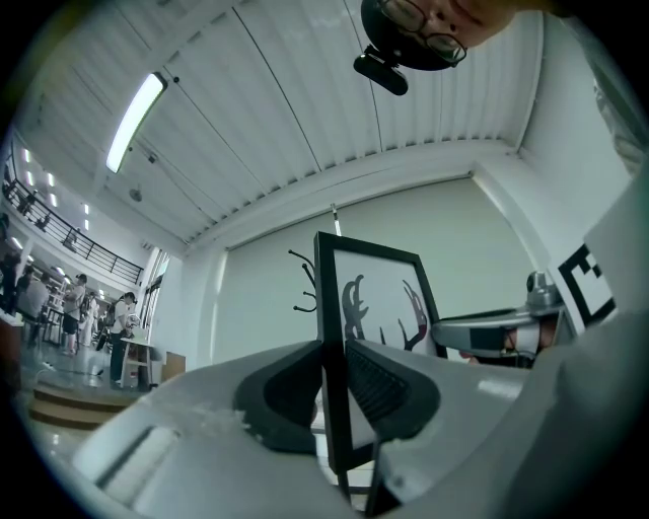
In three-dimensional space, how far apart are point (308,320) and point (228,151) in feet? Answer in JSON. -> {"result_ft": 5.9}
Point (437,147) — depth in feet? Answer in JSON. -> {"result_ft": 3.9}
how far is point (246,159) from point (297,225) in real life
Answer in feet. Answer in JSON. -> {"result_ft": 3.0}
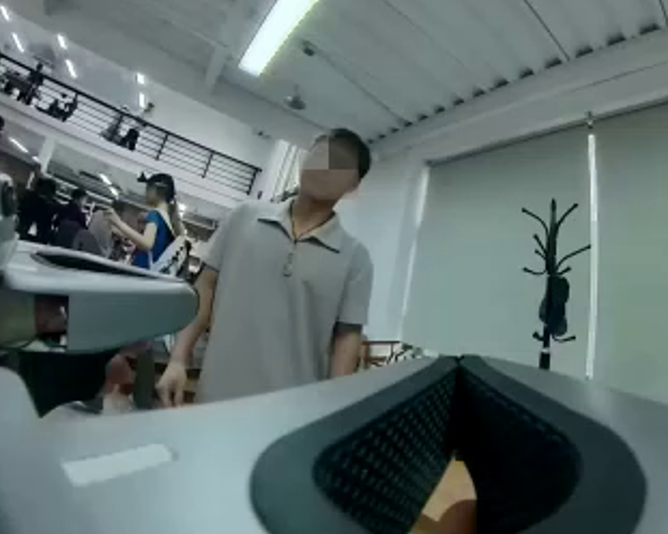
In three-dimensional space, how far apart are point (254,24) and point (282,76) in feet? Answer in JSON. -> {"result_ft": 2.2}
Point (366,41) — depth in feet? Answer in JSON. -> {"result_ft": 6.5}
how far is point (394,307) from point (366,41) in real life
Answer in feet. Answer in JSON. -> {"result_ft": 7.4}
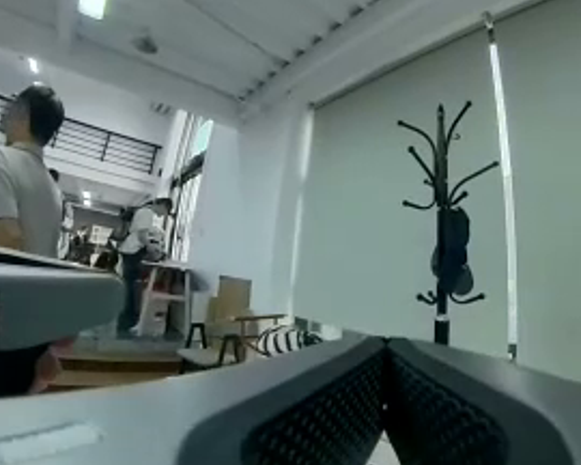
In three-dimensional space, how far apart are point (229,108) and point (214,156) in feet? Answer in JSON. -> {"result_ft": 3.0}
Point (229,108) — depth in feet? Answer in JSON. -> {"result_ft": 11.5}
how far is point (263,276) from point (143,57) in real life
Answer in feet. Answer in JSON. -> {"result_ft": 7.7}
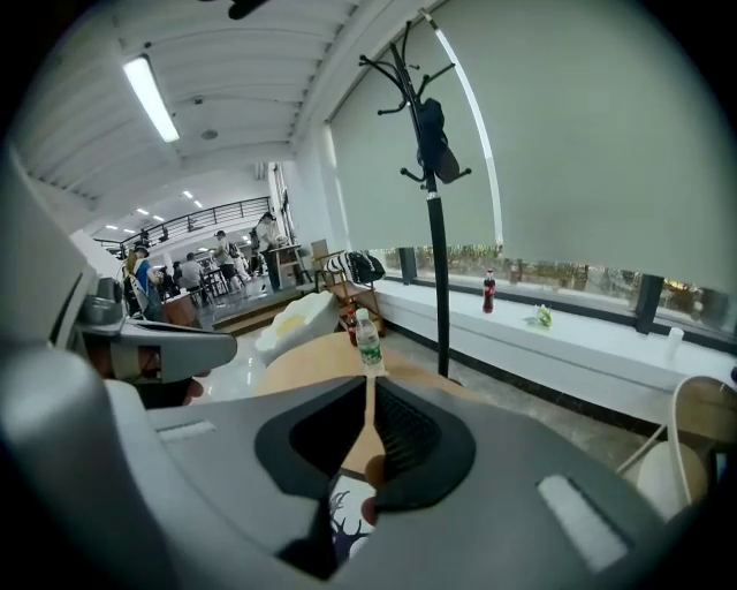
In three-dimensional space, how far apart are point (233,305) and point (423,316) in feet? Answer in JSON. -> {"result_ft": 10.8}
Point (517,330) — depth in feet? Answer in JSON. -> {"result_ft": 2.1}
how far is point (416,161) from point (347,228) in real life
Answer in feet. Answer in JSON. -> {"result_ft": 4.2}
